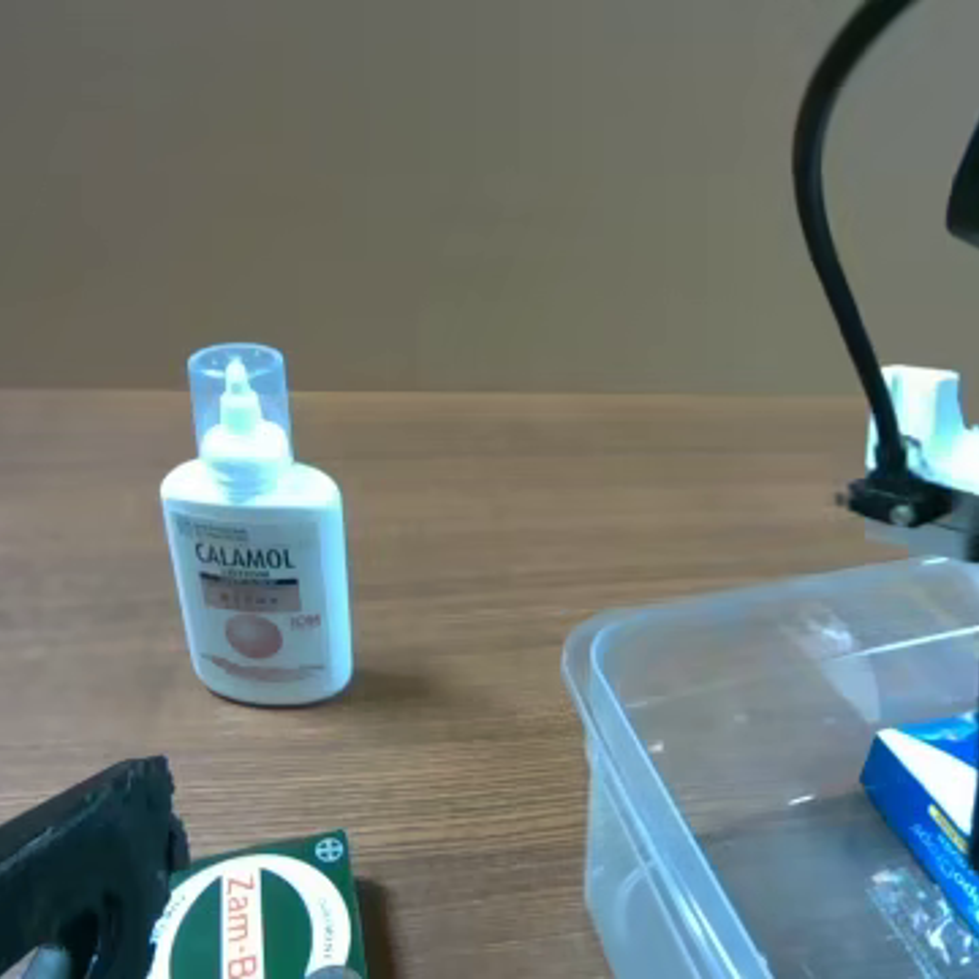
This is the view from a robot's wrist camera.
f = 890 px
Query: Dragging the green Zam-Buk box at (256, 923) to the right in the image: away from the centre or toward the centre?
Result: Toward the centre
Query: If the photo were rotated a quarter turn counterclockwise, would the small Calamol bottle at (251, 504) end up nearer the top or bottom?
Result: Bottom
